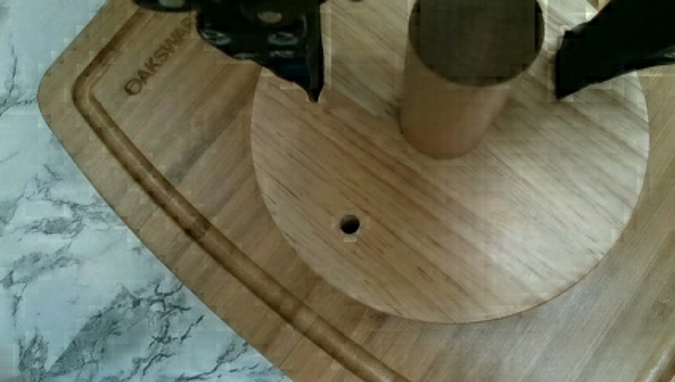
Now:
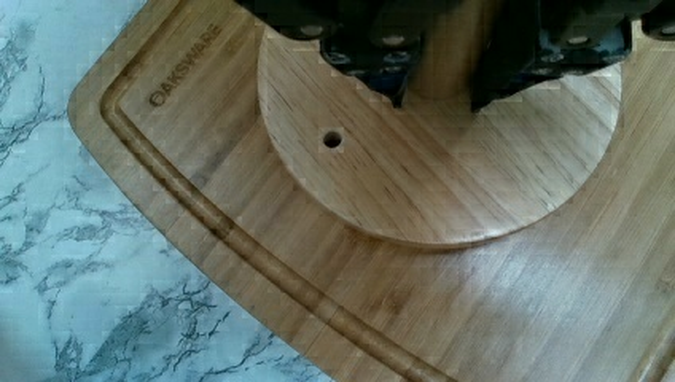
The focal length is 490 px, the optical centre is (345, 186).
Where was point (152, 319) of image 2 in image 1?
[122, 319]
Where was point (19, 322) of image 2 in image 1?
out of view
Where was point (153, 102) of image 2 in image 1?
[128, 90]
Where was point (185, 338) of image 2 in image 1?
[156, 341]
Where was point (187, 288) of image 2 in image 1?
[159, 289]
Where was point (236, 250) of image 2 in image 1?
[211, 252]
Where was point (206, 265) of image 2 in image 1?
[179, 266]
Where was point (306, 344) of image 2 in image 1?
[281, 356]
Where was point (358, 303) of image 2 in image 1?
[338, 314]
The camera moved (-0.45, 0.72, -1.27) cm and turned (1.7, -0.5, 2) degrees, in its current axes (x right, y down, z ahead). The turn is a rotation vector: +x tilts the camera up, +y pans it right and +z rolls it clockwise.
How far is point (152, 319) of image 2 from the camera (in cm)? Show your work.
Same point in image 1: (122, 319)
Lens distortion: small
Without the rotation = (122, 319) rotated by (-1.7, 0.5, -2) degrees = (130, 342)
Disparity in y = 342 - 319 = 23 px
Pixels from centre = 342 - 186 = 156 px
Depth = (focal length × move down - pixels from centre × move ahead) / disparity = (490 × 0.72 - 156 × (-1.27)) / 23 = (352.8 - (-198.12)) / 23 = 550.92 / 23 = 24.0 cm
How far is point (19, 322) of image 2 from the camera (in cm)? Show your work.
Same point in image 1: out of view, so can't triangulate
Depth ≈ 23.8 cm
